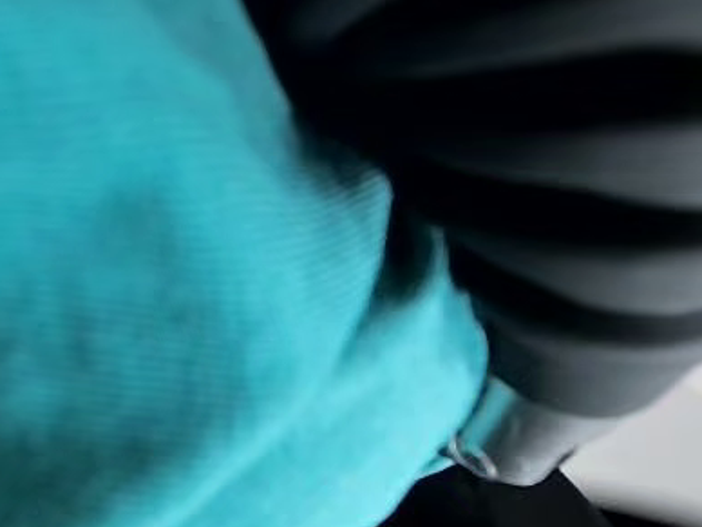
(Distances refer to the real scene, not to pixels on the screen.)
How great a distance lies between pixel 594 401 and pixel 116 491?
69mm

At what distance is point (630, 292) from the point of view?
0.070m

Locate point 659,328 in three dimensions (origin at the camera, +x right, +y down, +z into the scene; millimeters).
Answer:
(39, 9, 75)

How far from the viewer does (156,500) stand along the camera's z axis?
0.055 metres

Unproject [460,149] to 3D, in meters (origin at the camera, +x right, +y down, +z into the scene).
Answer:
(0.012, -0.012, 0.065)

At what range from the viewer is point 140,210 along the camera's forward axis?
0.055 metres

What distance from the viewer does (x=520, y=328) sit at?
0.079 metres

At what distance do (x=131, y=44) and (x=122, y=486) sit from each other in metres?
0.045

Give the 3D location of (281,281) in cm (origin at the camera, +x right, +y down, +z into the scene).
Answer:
(-0.8, 0.2, 6.1)

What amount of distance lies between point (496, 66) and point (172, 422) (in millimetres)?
50

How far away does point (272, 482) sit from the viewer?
0.226ft

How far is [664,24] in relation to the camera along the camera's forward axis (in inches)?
2.13

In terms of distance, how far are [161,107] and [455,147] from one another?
0.105 feet

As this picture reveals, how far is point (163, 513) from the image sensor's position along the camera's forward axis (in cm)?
5.7

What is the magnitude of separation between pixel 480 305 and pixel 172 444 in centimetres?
4.7

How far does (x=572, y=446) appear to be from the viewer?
94 mm

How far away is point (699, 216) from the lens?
64 millimetres

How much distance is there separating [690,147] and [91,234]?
0.193ft
